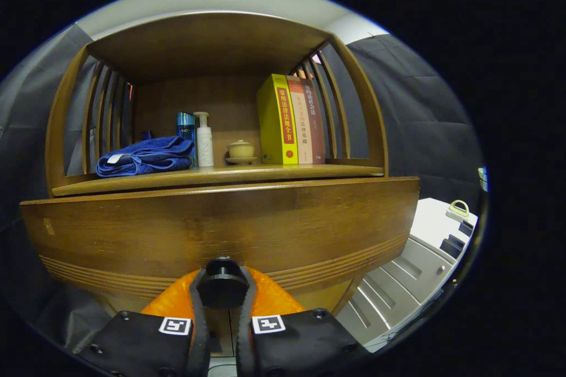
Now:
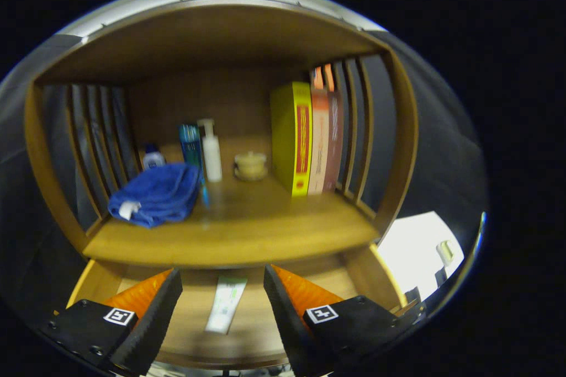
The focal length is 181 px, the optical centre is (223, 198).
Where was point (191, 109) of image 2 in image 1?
[189, 106]
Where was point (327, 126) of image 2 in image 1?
[304, 103]
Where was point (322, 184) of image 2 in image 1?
[311, 153]
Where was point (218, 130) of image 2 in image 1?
[212, 124]
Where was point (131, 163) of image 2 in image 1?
hidden
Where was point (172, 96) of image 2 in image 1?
[174, 95]
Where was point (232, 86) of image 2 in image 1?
[224, 89]
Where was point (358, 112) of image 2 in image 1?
[327, 92]
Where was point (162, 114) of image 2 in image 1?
[163, 109]
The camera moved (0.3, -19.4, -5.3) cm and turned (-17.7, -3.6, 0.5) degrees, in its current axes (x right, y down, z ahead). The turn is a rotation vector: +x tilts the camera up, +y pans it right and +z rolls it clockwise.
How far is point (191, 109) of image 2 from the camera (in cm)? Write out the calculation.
In image 1: (189, 106)
Lens distortion: too large to triangulate
Depth ≈ 43.2 cm
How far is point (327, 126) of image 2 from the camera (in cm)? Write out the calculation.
In image 1: (304, 103)
Lens distortion: too large to triangulate
Depth ≈ 30.0 cm
